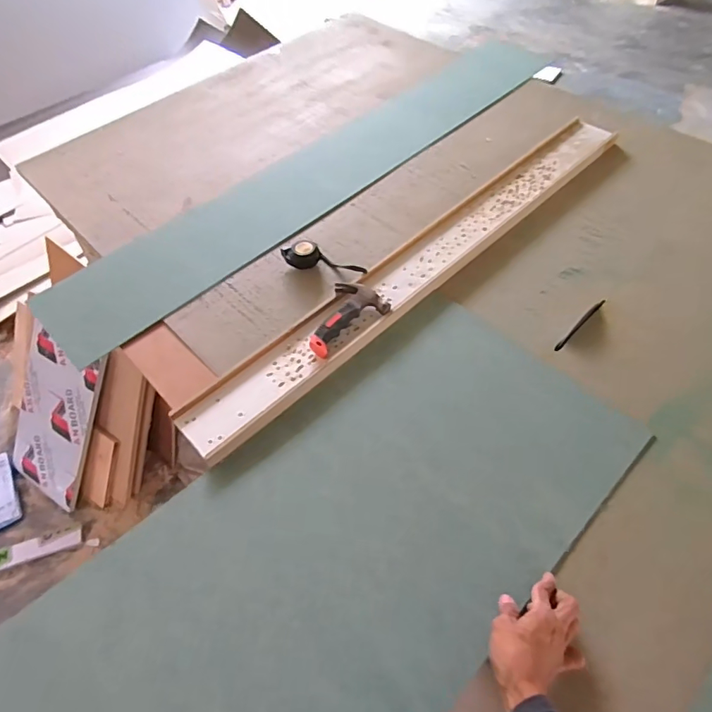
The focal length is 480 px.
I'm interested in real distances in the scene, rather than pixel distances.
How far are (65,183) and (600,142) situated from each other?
1270 mm

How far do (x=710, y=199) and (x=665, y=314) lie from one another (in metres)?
0.386

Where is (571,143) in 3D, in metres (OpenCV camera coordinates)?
(0.507, -0.500, 1.135)

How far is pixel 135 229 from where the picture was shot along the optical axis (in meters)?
1.056

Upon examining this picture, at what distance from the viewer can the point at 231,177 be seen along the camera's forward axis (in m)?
1.153

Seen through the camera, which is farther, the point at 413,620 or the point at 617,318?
the point at 617,318

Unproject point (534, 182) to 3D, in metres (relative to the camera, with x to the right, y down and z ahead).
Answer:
(0.391, -0.381, 1.059)

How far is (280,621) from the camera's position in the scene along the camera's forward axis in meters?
0.578

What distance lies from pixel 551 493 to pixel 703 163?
0.935 meters

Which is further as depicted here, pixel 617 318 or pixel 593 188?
pixel 593 188

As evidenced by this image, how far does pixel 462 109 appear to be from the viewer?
1.242 meters

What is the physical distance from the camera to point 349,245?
1.005 metres

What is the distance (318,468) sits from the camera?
2.296 ft

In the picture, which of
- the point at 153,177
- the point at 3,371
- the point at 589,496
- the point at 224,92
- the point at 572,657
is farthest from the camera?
the point at 3,371

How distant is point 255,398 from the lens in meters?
0.778

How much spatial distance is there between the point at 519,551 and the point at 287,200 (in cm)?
86.8

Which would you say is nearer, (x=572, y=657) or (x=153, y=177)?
(x=572, y=657)

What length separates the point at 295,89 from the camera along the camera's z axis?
4.540 feet

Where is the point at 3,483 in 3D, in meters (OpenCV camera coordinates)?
(-1.119, 0.406, 1.529)

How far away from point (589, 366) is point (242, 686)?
0.673 metres

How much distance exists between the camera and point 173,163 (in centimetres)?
117.3

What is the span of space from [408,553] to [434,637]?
10.0 centimetres

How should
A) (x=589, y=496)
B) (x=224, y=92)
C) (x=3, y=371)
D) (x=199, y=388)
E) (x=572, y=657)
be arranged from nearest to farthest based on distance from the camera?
1. (x=572, y=657)
2. (x=589, y=496)
3. (x=199, y=388)
4. (x=224, y=92)
5. (x=3, y=371)
